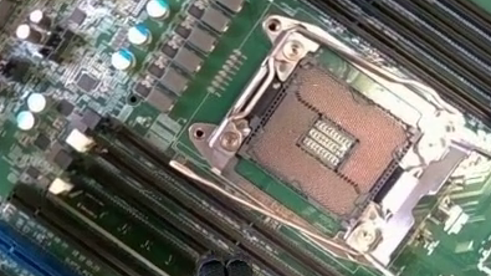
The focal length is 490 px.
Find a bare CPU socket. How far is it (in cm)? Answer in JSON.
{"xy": [327, 136], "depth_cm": 20.9}
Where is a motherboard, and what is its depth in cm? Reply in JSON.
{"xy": [102, 81], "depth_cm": 21.5}
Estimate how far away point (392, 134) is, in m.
0.205
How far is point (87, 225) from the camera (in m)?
0.219
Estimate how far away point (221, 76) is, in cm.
21.0
